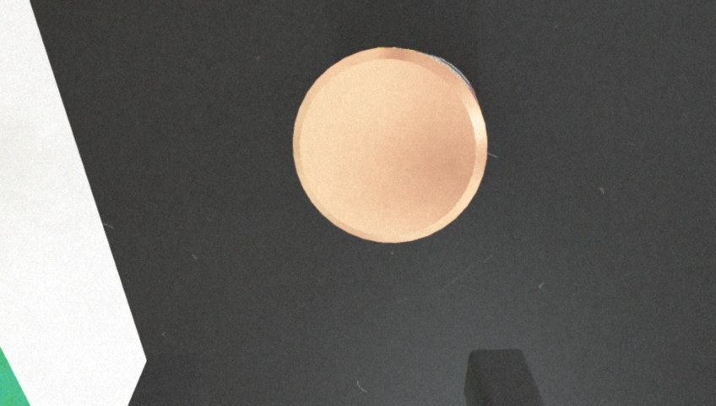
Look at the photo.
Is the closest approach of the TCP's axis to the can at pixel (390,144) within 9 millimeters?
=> Nope.
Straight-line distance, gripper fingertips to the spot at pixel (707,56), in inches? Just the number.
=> 10
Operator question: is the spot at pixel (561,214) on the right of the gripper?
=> Yep.
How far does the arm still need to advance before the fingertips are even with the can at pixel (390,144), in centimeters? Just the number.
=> 11
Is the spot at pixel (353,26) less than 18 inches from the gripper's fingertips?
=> Yep.
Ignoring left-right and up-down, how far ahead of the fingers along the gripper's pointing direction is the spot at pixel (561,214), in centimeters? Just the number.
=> 18
